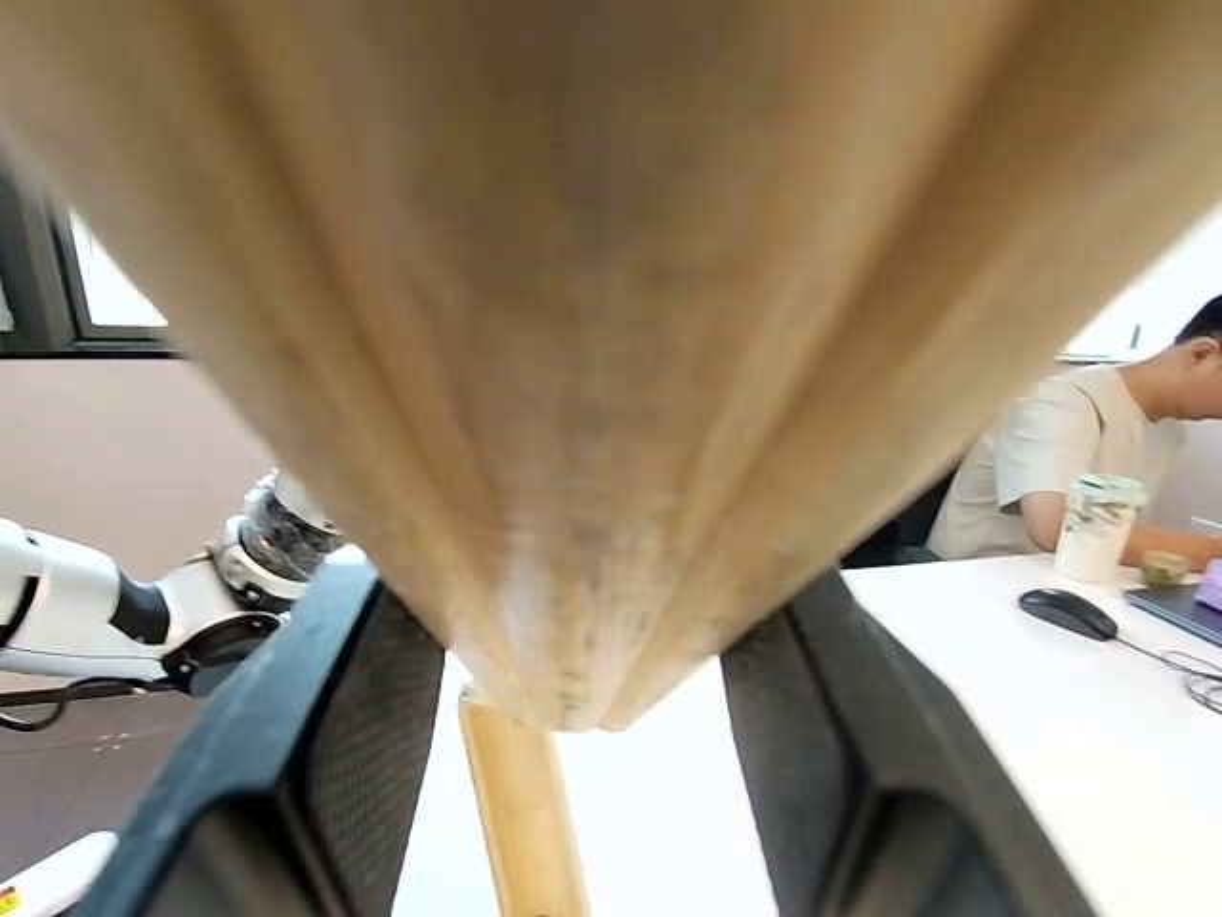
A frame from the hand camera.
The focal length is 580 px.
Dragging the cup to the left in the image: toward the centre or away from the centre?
toward the centre
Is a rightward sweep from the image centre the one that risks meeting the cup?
yes
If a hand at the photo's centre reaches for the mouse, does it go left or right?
right
